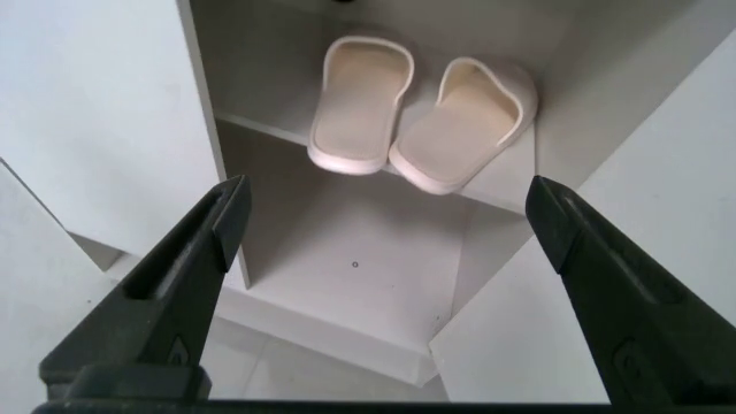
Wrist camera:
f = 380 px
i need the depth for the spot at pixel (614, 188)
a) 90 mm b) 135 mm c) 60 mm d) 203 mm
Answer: d)
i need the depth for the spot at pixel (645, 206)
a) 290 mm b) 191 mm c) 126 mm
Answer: b)
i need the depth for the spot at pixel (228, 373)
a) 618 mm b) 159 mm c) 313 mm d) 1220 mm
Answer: a)
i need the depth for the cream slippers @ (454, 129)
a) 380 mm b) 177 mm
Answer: a)
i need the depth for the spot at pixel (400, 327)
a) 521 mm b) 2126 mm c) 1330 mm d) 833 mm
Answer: a)
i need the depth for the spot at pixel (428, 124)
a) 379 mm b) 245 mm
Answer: a)
